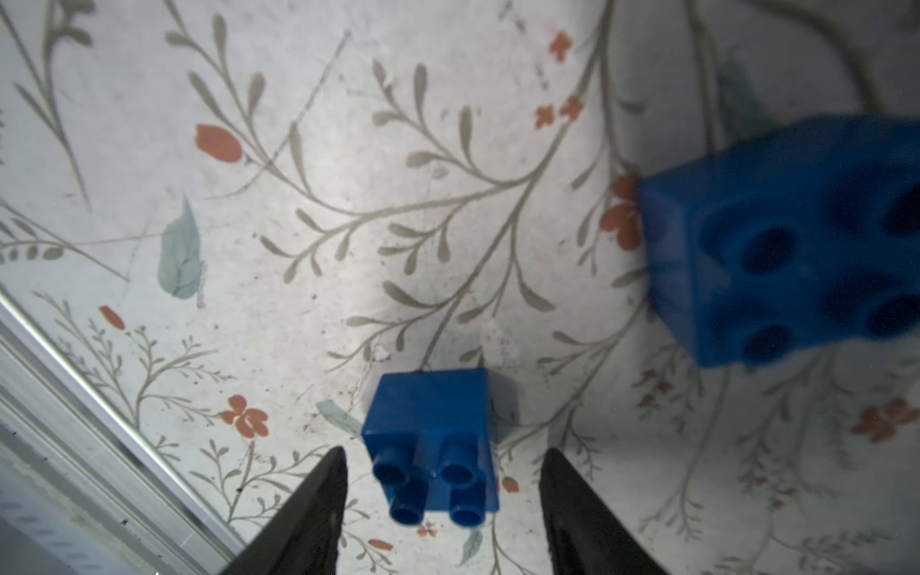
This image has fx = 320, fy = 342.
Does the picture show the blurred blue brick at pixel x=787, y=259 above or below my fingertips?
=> above
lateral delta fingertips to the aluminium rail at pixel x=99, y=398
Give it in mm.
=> 128 to the left
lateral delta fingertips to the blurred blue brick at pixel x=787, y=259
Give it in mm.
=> 50 to the right
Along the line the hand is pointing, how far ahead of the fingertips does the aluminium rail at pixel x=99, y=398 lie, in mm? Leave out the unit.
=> 24
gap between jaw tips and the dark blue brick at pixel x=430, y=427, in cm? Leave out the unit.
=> 2.7
